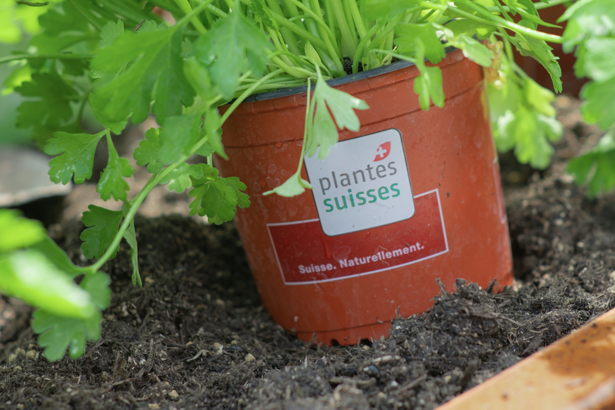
**What is the distance between the camera and the terracotta plastic pot seen at (370, 202)? [inches]**
12.3 in

**Not the length, the width: how wide is the white label sticker? [inches]**
1.6 in

**How far is the white label sticker seen at (362, 184) from the green leaf seen at (142, 75)? [inches]**
4.1 in

